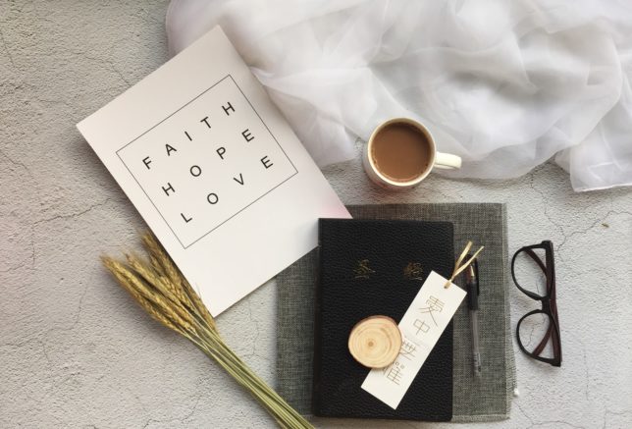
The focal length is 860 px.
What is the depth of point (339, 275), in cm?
97.0
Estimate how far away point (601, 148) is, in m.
1.014
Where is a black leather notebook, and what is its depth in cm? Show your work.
Position in the image: (369, 292)
Endpoints: (375, 417), (379, 221)
Size in the image = sqrt((379 - 375)^2 + (417 - 221)^2) = 196 px
True size ≈ 22.1 cm
Depth = focal length * true size / size in the image = 860 * 22.1 / 196 = 97.0 cm
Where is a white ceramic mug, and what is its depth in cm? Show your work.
Position in the image: (432, 162)
Endpoints: (362, 160), (458, 156)
Size in the image = sqrt((458 - 362)^2 + (160 - 156)^2) = 96 px
True size ≈ 10.7 cm
Depth = focal length * true size / size in the image = 860 * 10.7 / 96 = 95.9 cm
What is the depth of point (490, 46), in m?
0.981
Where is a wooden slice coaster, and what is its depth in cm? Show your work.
Position in the image: (375, 342)
Endpoints: (354, 358), (396, 324)
Size in the image = sqrt((396 - 354)^2 + (358 - 324)^2) = 54 px
True size ≈ 6.1 cm
Depth = focal length * true size / size in the image = 860 * 6.1 / 54 = 97.1 cm
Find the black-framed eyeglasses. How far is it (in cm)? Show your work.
Position in the image: (548, 314)
Endpoints: (533, 244), (543, 361)
Size in the image = sqrt((543 - 533)^2 + (361 - 244)^2) = 117 px
True size ≈ 13.7 cm
Depth = focal length * true size / size in the image = 860 * 13.7 / 117 = 100.7 cm
